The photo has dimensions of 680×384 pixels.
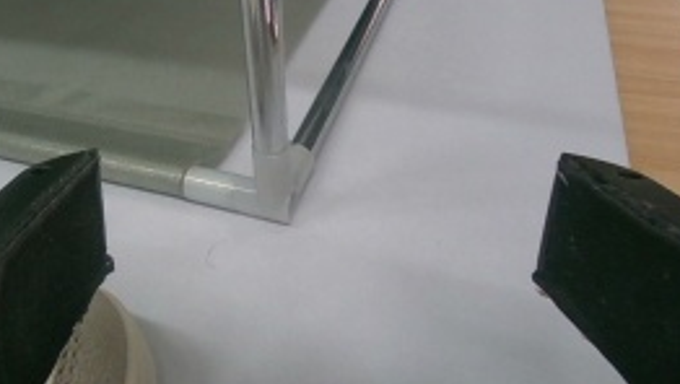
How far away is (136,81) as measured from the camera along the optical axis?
232 millimetres

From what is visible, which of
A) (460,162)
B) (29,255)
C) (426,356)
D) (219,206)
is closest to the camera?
(29,255)

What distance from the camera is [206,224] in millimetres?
174

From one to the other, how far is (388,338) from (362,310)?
1.0cm

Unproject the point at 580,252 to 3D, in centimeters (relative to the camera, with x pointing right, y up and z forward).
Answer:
(3.7, -0.9, 9.3)

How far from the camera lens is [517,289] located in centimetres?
16.1

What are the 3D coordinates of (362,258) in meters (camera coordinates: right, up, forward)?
(0.006, -0.019, 0.167)

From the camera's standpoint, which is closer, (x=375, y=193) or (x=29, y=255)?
(x=29, y=255)

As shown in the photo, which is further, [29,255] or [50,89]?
[50,89]

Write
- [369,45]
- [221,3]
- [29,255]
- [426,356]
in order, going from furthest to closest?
[221,3] > [369,45] > [426,356] > [29,255]

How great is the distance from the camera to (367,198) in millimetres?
185

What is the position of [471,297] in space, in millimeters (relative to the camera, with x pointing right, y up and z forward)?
(34, -28, 158)

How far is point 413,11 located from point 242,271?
0.18 meters

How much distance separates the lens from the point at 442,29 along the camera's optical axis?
10.61 inches

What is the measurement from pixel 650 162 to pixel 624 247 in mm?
139

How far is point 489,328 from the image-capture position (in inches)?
5.95

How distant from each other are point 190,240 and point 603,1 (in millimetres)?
247

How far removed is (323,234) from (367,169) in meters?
0.03

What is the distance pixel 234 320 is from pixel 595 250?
92 millimetres

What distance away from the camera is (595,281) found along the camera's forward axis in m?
0.09

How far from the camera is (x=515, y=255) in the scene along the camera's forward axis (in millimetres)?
170

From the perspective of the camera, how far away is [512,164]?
0.20 metres

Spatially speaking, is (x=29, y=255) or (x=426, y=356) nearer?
(x=29, y=255)
